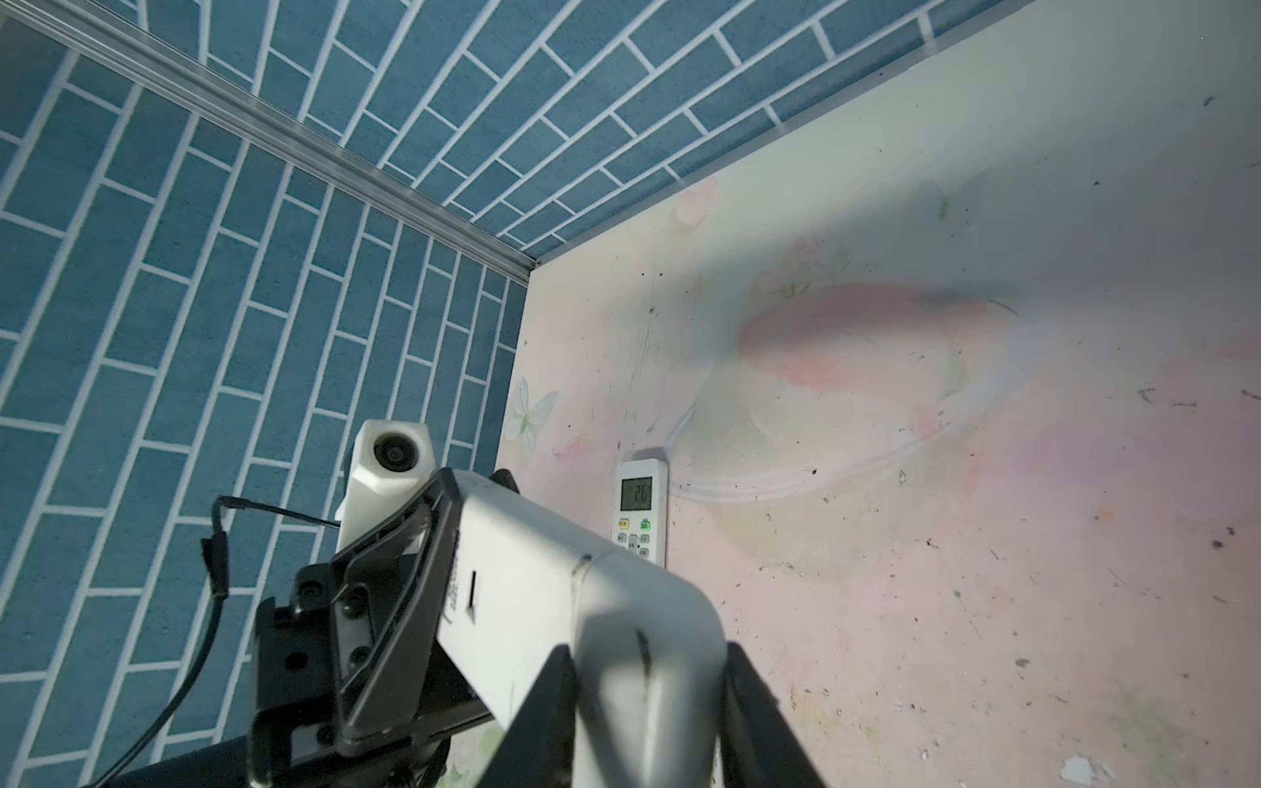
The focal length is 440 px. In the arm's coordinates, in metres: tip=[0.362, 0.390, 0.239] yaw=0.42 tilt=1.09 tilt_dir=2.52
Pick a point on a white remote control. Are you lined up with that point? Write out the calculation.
White remote control: at (641, 474)
Going straight down, the gripper lands at: (636, 667)
Gap right in the picture ≈ -0.192 m
Gap up in the picture ≈ 0.119 m
Picture right, in the arm's axes = (cos(yaw), sin(yaw)) = (cos(0.42), sin(0.42)) = (0.913, 0.408)
Picture up, in the arm's axes = (-sin(yaw), cos(yaw)) = (-0.408, 0.913)
Move = gap right × picture right + gap up × picture up = -0.192 × (0.913, 0.408) + 0.119 × (-0.408, 0.913) = (-0.224, 0.030) m
New position = tip + move = (0.362, 0.390) + (-0.224, 0.030) = (0.138, 0.420) m
Distance to move = √((-0.224)² + 0.030²) = 0.226 m
Lined up (within 0.02 m)? 0.226 ≥ 0.02, so no
